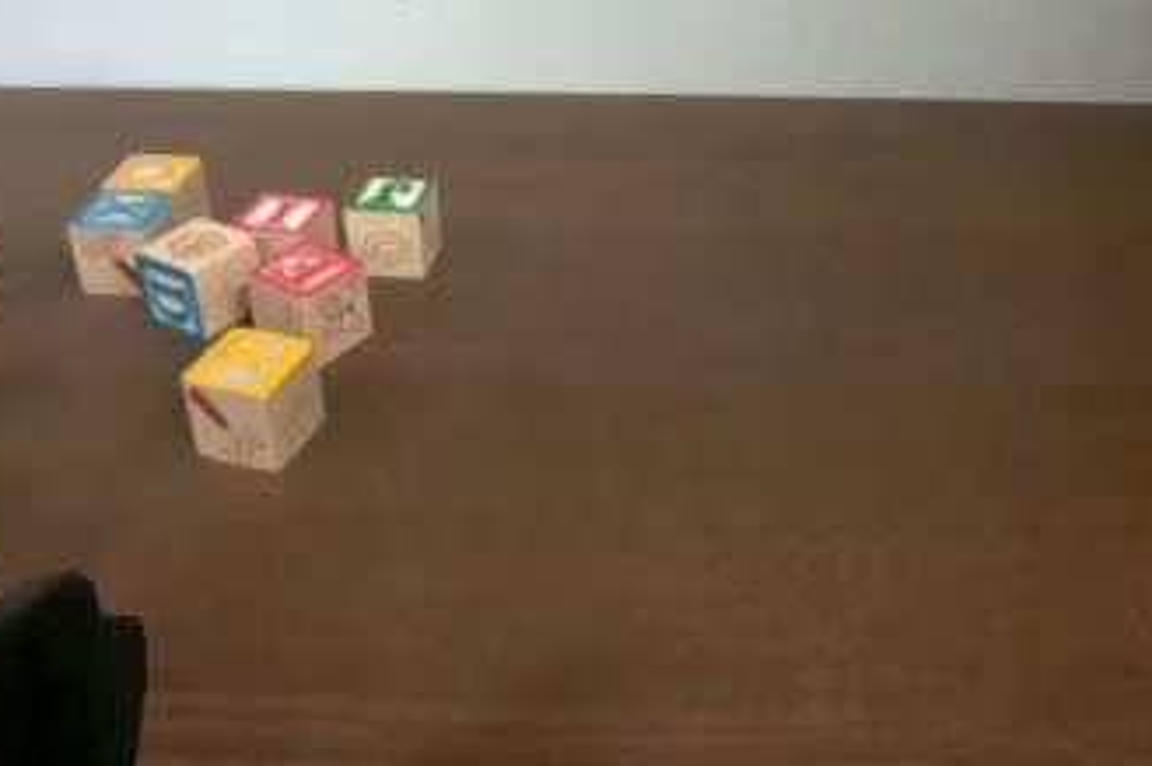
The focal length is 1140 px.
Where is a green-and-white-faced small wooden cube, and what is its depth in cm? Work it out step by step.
Pixel: (390, 215)
Opposite edges: (392, 176), (392, 274)
Apparent span = 274 - 176 = 98 px
Real span ~ 4.0 cm
Distance from the camera = focal length * real span / apparent span = 1140 * 4.0 / 98 = 46.5 cm
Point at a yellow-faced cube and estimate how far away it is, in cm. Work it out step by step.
Pixel: (250, 383)
Opposite edges: (237, 330), (271, 469)
Apparent span = sqrt((271 - 237)**2 + (469 - 330)**2) = 143 px
Real span ~ 4.6 cm
Distance from the camera = focal length * real span / apparent span = 1140 * 4.6 / 143 = 36.7 cm
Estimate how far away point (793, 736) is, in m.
0.283
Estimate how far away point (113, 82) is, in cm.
61.7
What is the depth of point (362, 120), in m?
0.594
